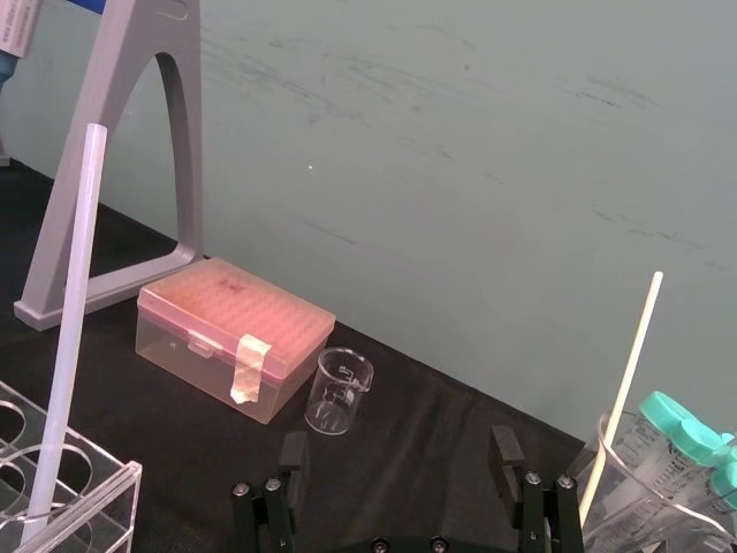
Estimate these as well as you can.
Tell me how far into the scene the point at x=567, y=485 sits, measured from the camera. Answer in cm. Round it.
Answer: approximately 15 cm
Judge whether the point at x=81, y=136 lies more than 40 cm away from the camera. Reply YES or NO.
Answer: NO
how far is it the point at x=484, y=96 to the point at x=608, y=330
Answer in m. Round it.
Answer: approximately 0.37 m
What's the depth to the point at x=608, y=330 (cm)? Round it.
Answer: approximately 64 cm
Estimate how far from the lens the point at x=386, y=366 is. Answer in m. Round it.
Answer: approximately 0.41 m
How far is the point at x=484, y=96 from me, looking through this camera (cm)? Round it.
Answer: approximately 59 cm
